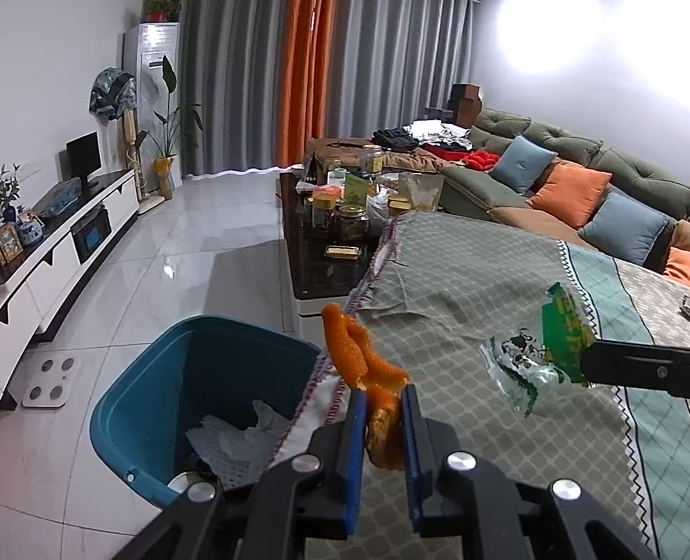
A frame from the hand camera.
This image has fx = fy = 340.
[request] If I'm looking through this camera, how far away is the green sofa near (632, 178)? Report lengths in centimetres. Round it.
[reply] ~129 centimetres
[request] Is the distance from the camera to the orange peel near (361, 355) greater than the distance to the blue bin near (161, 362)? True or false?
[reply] false
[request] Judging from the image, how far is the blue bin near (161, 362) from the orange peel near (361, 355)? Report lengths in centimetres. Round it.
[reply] ~28 centimetres
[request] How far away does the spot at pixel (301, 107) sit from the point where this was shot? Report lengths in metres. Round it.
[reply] ~3.13 metres
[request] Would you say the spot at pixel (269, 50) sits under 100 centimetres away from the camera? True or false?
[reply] false
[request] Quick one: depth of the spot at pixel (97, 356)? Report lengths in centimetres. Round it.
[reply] ~116 centimetres
